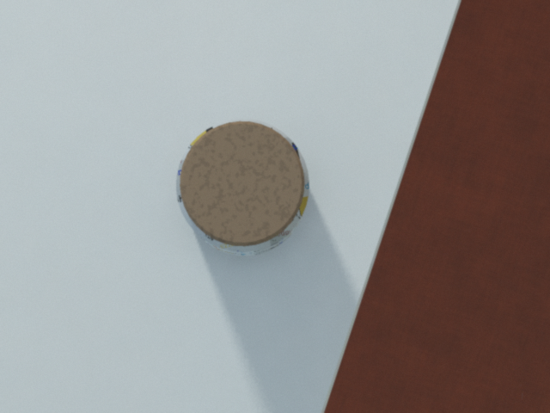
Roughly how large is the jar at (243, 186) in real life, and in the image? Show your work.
True size ≈ 8.7 cm
Endpoints: (195, 138), (290, 233)
Apparent size = √((290 - 195)² + (233 - 138)²) = 134 px
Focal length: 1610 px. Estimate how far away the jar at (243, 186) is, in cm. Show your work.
Distance = focal length × true size / apparent size = 1610 × 8.7 / 134 = 104.5 cm
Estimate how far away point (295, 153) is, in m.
1.028
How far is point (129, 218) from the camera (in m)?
1.138
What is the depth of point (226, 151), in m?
1.027
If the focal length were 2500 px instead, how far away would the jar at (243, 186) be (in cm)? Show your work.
Distance = focal length × true size / apparent size = 2500 × 8.7 / 134 = 162.3 cm
